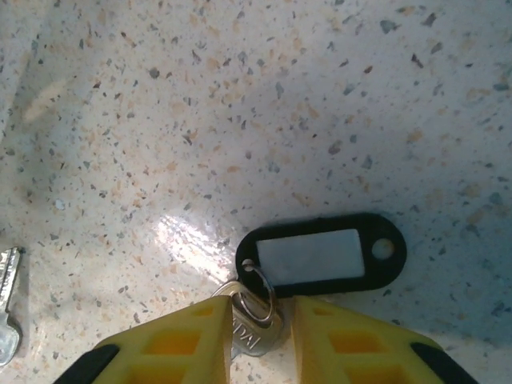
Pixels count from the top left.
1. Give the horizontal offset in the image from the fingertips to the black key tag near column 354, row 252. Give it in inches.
right 1.1 in
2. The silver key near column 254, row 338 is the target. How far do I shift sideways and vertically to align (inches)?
left 0.1 in, down 0.6 in
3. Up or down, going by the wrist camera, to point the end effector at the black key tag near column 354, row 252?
up
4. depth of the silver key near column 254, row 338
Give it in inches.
approximately 4.0 in
